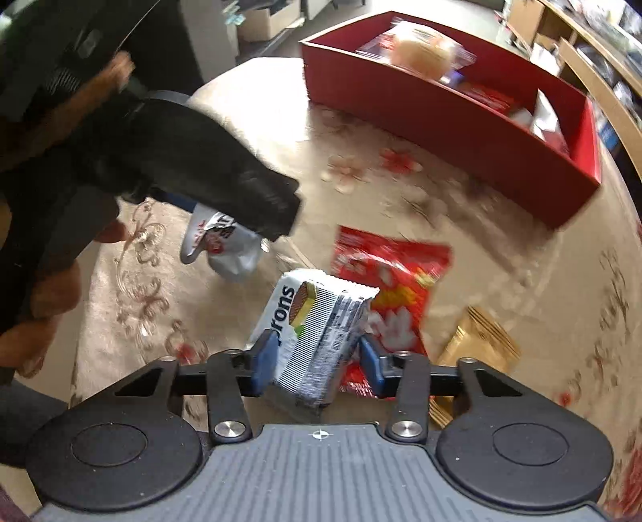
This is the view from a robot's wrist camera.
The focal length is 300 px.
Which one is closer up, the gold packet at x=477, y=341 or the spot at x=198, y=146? the spot at x=198, y=146
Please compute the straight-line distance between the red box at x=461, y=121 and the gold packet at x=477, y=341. about 172mm
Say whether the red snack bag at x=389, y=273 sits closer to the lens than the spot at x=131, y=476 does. nope
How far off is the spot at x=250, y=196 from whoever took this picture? about 110mm
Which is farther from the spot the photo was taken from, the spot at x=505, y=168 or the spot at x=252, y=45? the spot at x=252, y=45
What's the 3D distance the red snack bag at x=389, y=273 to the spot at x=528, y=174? about 151mm
